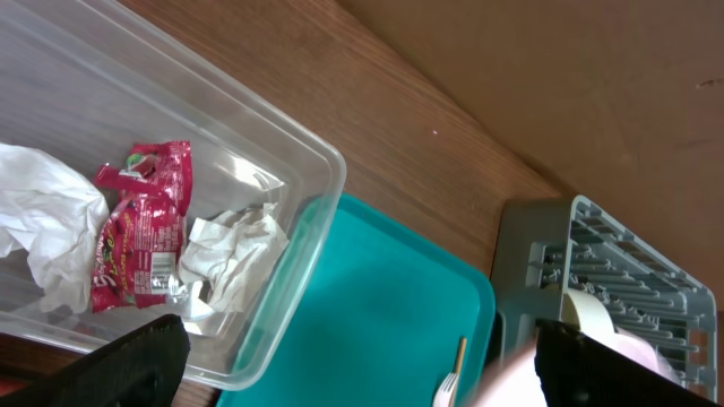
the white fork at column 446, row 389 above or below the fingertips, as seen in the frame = below
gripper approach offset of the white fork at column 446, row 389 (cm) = 22.8
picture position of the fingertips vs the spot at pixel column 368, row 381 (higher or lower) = higher
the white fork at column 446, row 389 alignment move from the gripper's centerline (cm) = 10.1 to the right, 32.4 down
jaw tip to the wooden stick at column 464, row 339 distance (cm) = 42.1
